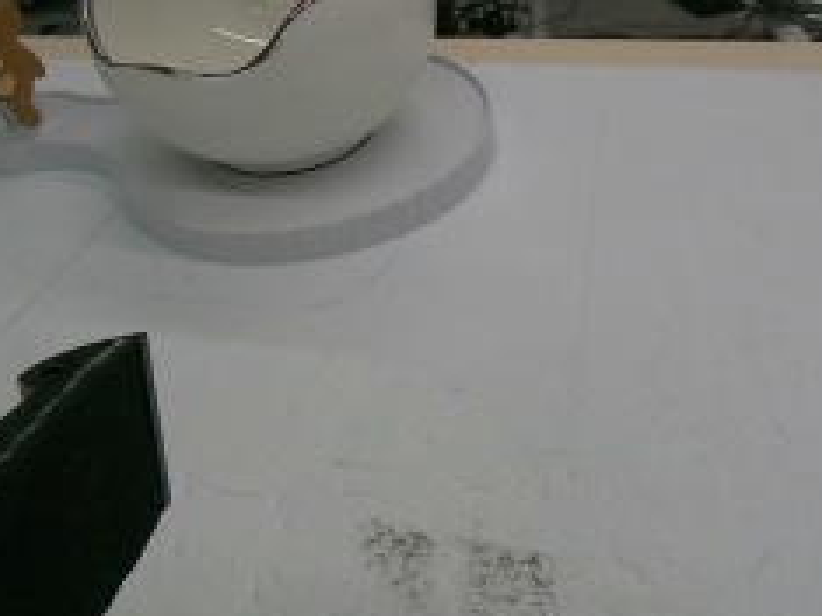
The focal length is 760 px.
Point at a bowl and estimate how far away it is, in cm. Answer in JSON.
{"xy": [257, 15], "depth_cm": 34.0}
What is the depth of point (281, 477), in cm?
21.5
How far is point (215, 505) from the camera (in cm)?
21.1
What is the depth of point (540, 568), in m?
0.189
